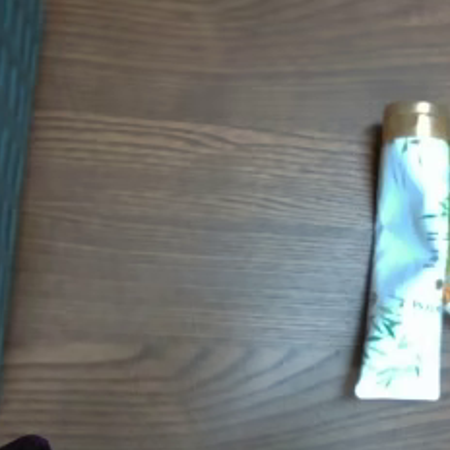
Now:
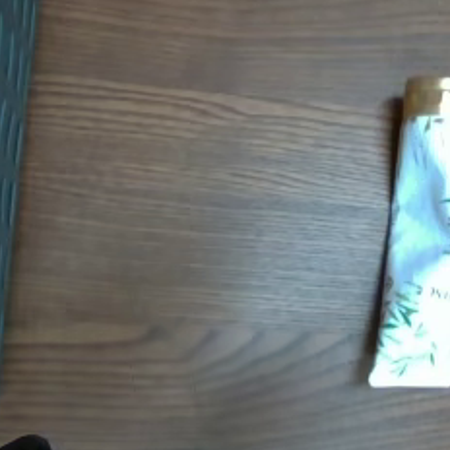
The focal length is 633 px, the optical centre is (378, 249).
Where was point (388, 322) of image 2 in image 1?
[373, 335]
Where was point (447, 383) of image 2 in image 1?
[433, 396]
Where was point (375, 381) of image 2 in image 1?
[361, 392]
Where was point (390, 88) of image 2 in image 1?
[371, 116]
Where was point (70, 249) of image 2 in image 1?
[68, 273]
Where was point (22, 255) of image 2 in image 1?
[21, 279]
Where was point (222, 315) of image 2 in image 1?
[213, 333]
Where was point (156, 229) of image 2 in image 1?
[149, 253]
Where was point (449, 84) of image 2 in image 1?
[424, 108]
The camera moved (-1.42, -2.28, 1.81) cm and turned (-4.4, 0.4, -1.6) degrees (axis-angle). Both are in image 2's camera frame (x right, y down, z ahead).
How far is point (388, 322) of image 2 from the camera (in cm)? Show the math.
In image 1: (373, 335)
Lens distortion: small
Without the rotation = (373, 335) rotated by (4.4, -0.4, 1.6) degrees = (367, 286)
Shift in y = 286 - 322 = -36 px
Pixels from centre = 286 - 249 = 37 px
Depth = (focal length · move down - pixels from centre · move ahead) / shift = (633 · (-2.28) - 37 · 1.81) / (-36) = (-1443.24 - 66.97) / (-36) = -1510.21 / (-36) = 42.0 cm
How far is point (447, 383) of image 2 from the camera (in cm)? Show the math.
In image 1: (433, 396)
Lens distortion: small
Without the rotation = (433, 396) rotated by (4.4, -0.4, 1.6) degrees = (424, 347)
Shift in y = 347 - 383 = -36 px
Pixels from centre = 347 - 249 = 98 px
Depth = (focal length · move down - pixels from centre · move ahead) / shift = (633 · (-2.28) - 98 · 1.81) / (-36) = (-1443.24 - 177.38) / (-36) = -1620.62 / (-36) = 45.0 cm
